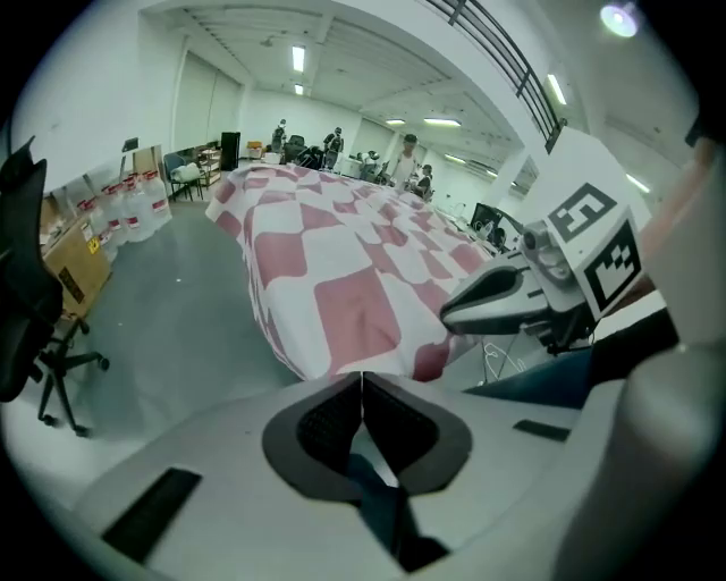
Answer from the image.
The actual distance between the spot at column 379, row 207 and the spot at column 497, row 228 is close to 8.1 ft.
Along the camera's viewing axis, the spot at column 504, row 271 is 0.5 ft out.
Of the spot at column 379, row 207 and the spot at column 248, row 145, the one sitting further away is the spot at column 248, row 145.
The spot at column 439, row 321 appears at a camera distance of 0.6 ft.
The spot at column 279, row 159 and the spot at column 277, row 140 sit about 6.6 ft from each other.
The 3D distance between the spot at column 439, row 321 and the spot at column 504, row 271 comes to 0.3 ft.
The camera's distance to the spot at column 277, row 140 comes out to 13.4 ft.
